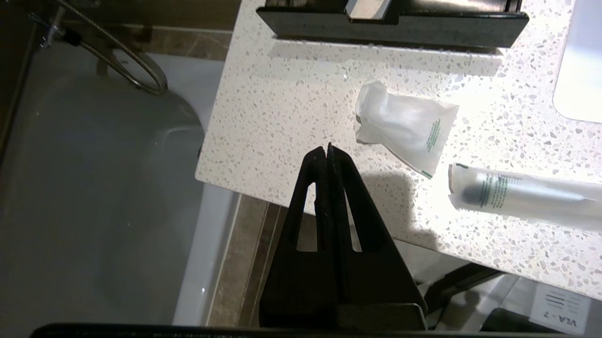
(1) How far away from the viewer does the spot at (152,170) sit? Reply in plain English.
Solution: It's about 1027 millimetres away.
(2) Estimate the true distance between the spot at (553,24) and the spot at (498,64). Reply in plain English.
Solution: Best guess: 50 millimetres.
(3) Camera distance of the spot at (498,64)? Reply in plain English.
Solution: Close to 258 millimetres.
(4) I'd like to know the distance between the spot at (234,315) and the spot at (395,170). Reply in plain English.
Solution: About 502 millimetres apart.
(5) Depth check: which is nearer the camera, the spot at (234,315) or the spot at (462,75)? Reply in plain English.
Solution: The spot at (462,75) is nearer the lens.
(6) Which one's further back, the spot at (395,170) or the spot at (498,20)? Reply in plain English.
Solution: The spot at (395,170), it's more distant.
